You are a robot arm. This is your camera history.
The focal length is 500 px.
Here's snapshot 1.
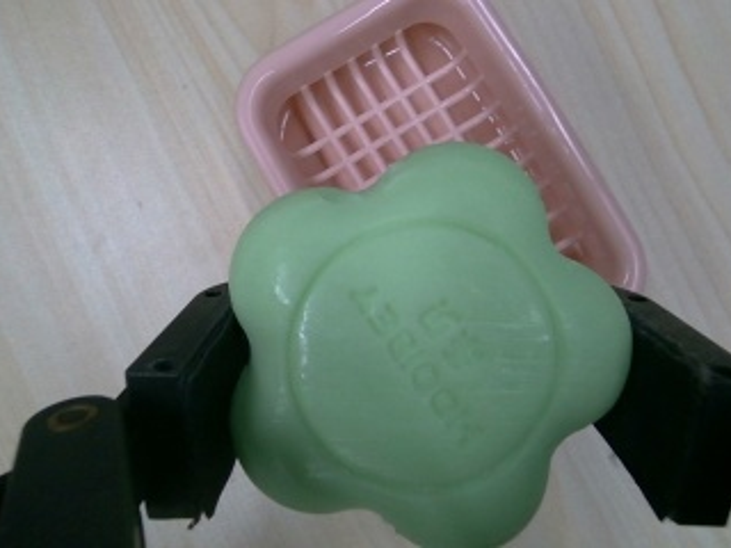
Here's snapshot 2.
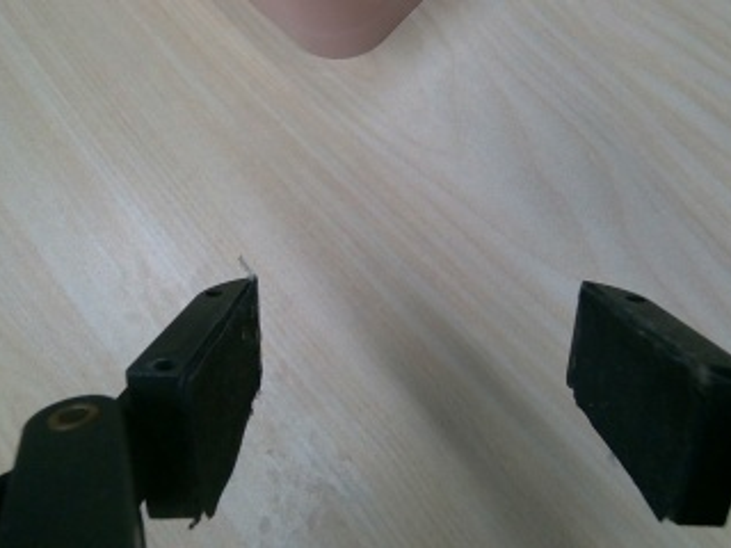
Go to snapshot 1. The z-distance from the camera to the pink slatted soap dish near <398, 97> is 158 millimeters.
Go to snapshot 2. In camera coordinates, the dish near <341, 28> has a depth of 152 millimeters.
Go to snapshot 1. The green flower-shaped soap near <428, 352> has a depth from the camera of 70 millimeters.
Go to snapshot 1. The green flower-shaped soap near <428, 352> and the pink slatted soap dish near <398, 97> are 111 millimeters apart.
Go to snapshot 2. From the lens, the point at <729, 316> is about 142 millimeters away.
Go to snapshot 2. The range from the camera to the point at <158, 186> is 169 millimeters.
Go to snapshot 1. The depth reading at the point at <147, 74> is 182 millimeters.
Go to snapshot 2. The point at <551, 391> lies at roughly 146 millimeters from the camera.
